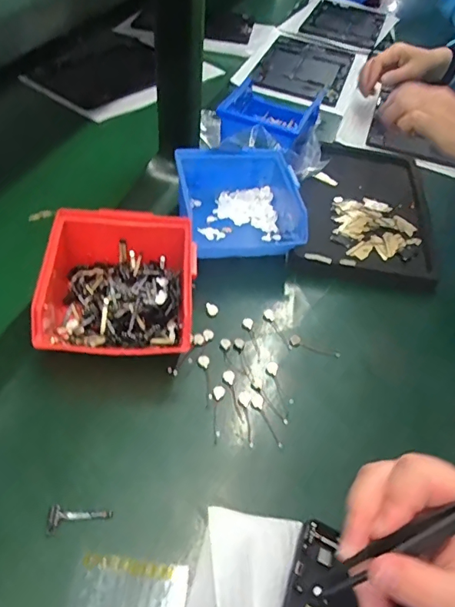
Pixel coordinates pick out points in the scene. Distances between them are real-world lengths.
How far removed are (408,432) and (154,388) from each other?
0.694ft

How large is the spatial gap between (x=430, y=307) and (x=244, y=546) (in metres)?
0.30

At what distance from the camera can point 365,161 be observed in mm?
647

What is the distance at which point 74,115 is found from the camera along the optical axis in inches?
27.21

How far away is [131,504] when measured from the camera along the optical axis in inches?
13.13

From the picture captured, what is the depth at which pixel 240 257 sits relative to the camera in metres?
0.50

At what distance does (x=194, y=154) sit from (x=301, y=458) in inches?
13.30

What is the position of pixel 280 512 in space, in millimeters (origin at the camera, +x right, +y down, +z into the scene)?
(37, 148, 338)

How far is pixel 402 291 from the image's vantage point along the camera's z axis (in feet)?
1.57

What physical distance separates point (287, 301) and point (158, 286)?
0.13 m

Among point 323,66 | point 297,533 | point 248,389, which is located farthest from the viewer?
point 323,66

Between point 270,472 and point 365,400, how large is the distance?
0.365ft

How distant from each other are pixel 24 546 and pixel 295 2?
1.26 metres

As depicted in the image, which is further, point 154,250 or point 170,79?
point 170,79

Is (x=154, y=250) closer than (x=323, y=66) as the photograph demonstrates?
Yes

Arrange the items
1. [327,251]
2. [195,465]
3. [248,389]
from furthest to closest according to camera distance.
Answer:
1. [327,251]
2. [248,389]
3. [195,465]

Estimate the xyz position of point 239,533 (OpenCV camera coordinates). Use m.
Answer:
(0.007, 0.139, 0.291)

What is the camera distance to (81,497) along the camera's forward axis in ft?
1.09

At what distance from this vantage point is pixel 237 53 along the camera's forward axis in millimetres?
891

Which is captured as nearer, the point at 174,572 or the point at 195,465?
the point at 174,572

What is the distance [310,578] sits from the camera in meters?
0.29

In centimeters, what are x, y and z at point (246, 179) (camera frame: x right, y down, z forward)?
(2.2, -14.3, 55.4)

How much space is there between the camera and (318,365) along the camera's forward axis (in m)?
0.43
